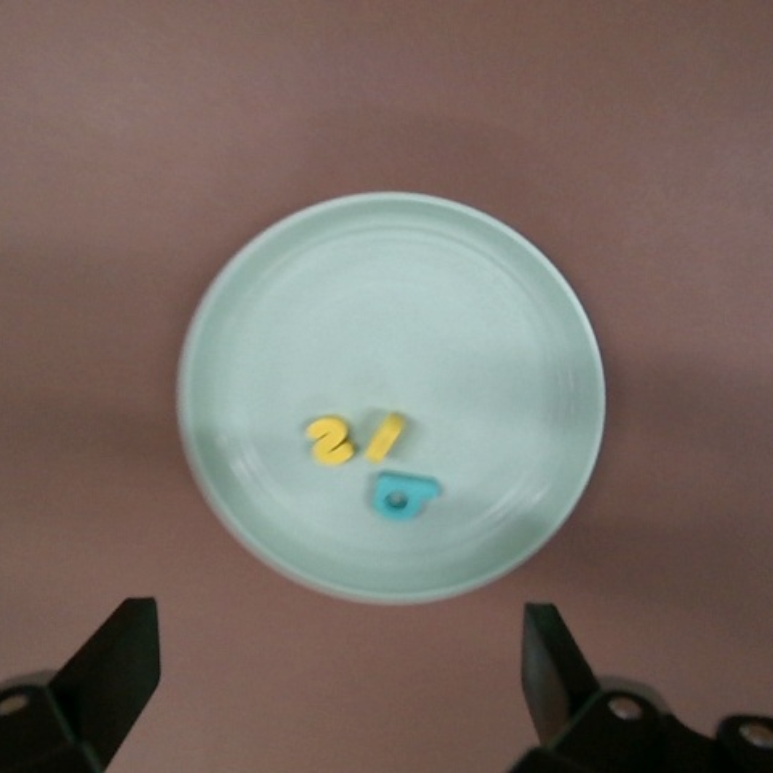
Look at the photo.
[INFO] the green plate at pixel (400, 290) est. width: 20.0 cm
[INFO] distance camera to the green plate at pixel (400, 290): 30.0 cm
